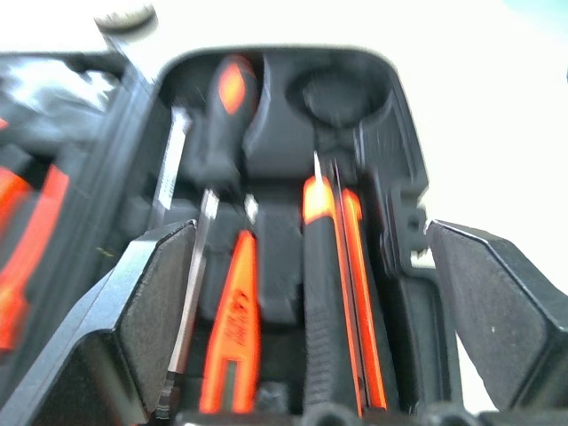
Less than 0.27 m from the camera: is that where the surface at 285,259 is? True or false?
true
The surface at 27,285 is it farther from camera than the surface at 145,195? True or false?
false
How far does the camera sit from the surface at 235,128 (meters)?
0.184 m
what depth is the surface at 151,165 at
I need it in meters.
0.182 m
I'd like the distance from the camera to the surface at 114,91. I need it in meters.
0.202 m
